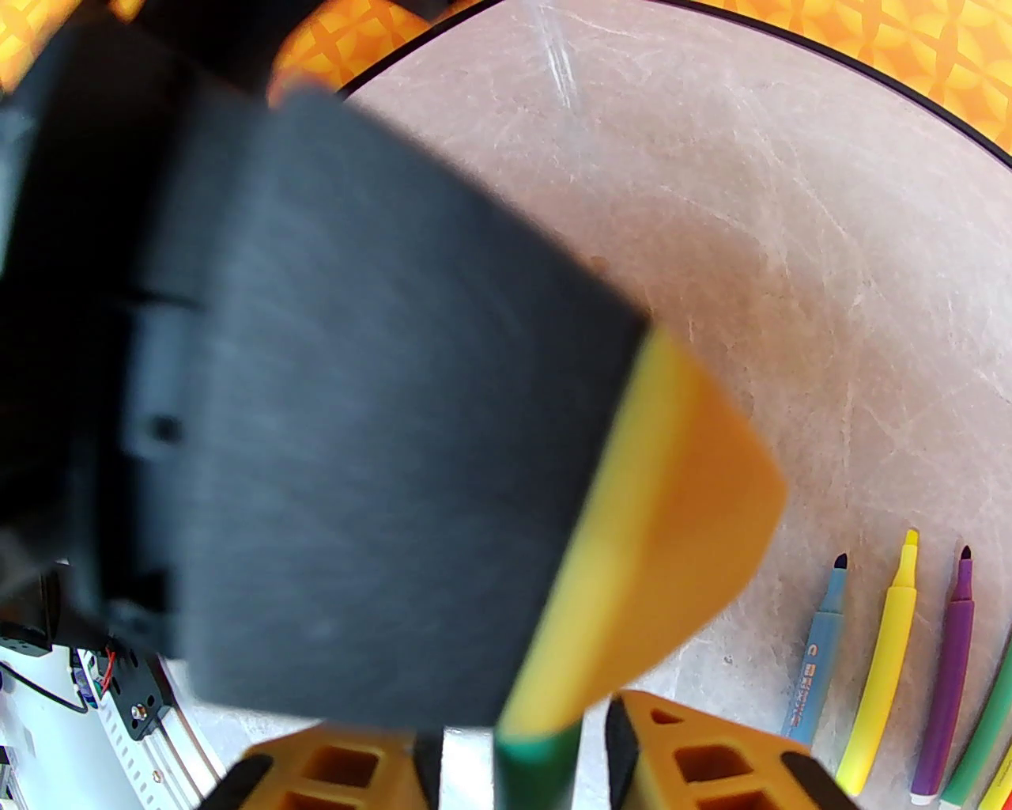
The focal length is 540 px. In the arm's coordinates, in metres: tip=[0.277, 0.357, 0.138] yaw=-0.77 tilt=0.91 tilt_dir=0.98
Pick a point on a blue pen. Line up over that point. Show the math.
Blue pen: pixel (827, 626)
Going straight down, the gripper lands at: (588, 670)
Error right in the image ≈ 0.103 m
Error up in the image ≈ 0.008 m
Image right, in the arm's axes = (cos(yaw), sin(yaw)) = (cos(-0.77), sin(-0.77)) = (0.718, -0.696)
Image up, in the arm's axes = (-sin(yaw), cos(yaw)) = (0.696, 0.718)
Move = error right × image right + error up × image up = 0.103 × (0.718, -0.696) + 0.008 × (0.696, 0.718) = (0.080, -0.066) m
Target = tip + move = (0.277, 0.357) + (0.080, -0.066) = (0.357, 0.291) m
Length of the move = √(0.080² + (-0.066)²) = 0.104 m
Lined up before moving (within 0.02 m)? 0.104 ≥ 0.02, so no
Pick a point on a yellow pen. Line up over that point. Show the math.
Yellow pen: pixel (901, 597)
Going straight down, the gripper lands at: (588, 670)
Error right in the image ≈ 0.142 m
Error up in the image ≈ 0.012 m
Image right, in the arm's axes = (cos(yaw), sin(yaw)) = (cos(-0.77), sin(-0.77)) = (0.718, -0.696)
Image up, in the arm's axes = (-sin(yaw), cos(yaw)) = (0.696, 0.718)
Move = error right × image right + error up × image up = 0.142 × (0.718, -0.696) + 0.012 × (0.696, 0.718) = (0.110, -0.090) m
Target = tip + move = (0.277, 0.357) + (0.110, -0.090) = (0.387, 0.267) m
Length of the move = √(0.110² + (-0.090)²) = 0.142 m
Lined up before moving (within 0.02 m)? 0.142 ≥ 0.02, so no
